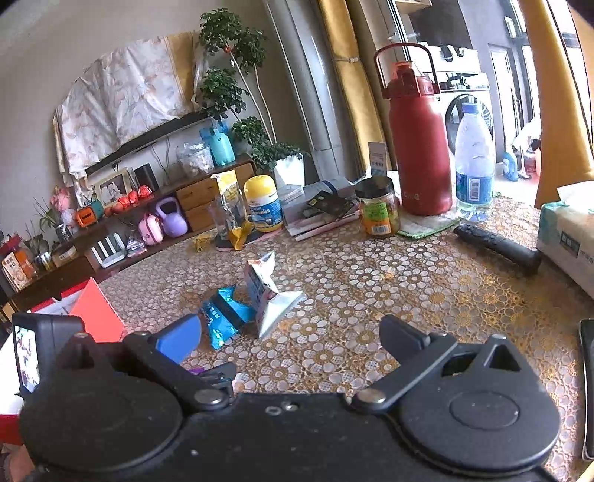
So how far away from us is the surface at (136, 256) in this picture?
5.4 ft.
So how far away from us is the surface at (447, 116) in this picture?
4.3 ft.
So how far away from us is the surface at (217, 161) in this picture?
5.3 ft.
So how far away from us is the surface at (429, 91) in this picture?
1.1 ft.
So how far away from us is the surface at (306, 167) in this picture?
5.8 ft.
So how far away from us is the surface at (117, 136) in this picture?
4.8 ft.
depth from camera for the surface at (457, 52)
3.8 ft.
